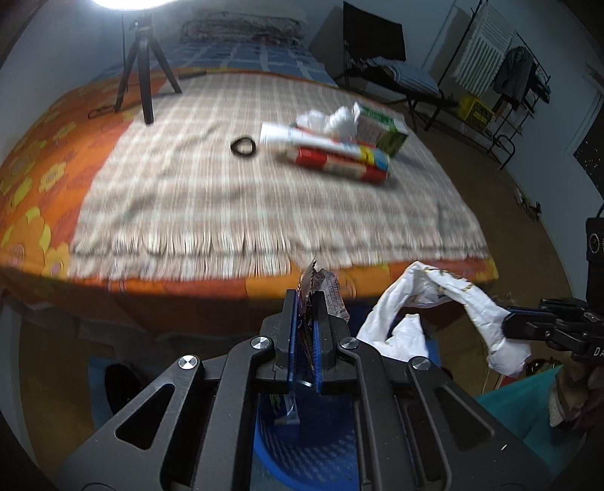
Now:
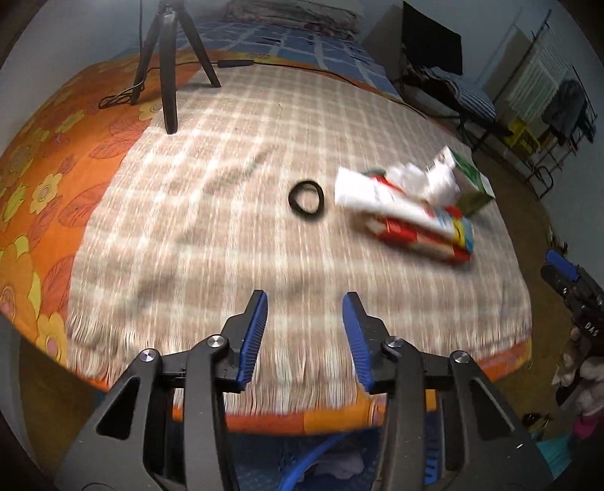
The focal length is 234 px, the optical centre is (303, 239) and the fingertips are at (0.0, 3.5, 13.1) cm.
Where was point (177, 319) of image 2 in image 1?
[155, 220]
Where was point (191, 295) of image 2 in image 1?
[166, 204]
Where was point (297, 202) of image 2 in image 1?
[236, 149]
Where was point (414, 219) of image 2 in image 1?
[321, 146]
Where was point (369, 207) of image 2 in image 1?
[284, 141]
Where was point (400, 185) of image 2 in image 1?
[307, 126]
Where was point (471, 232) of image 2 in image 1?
[385, 159]
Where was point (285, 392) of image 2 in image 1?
[230, 260]
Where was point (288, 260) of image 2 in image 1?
[230, 179]
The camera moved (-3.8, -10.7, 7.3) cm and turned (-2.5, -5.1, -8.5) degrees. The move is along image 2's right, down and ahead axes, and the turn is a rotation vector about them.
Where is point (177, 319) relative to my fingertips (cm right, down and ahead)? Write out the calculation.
Same point in image 1: (155, 220)
Lens distortion: too large to triangulate
Estimated depth ≈ 14.1 cm
Right of the camera ≈ -8.9 cm
Down from the camera ≈ 5.7 cm
From the fingertips = (right, down, depth) − fingertips = (-8.9, 5.7, 14.1) − (0.0, 3.5, 13.1) = (-8.9, 2.2, 1.0) cm
Between the fingers? no
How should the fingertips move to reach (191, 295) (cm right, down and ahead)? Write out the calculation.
Same point in image 1: (166, 204)
Lens distortion: too large to triangulate
Estimated depth ≈ 15.1 cm
Right of the camera ≈ -8.0 cm
Down from the camera ≈ 4.0 cm
From the fingertips = (right, down, depth) − fingertips = (-8.0, 4.0, 15.1) − (0.0, 3.5, 13.1) = (-8.0, 0.5, 2.0) cm
Between the fingers? no
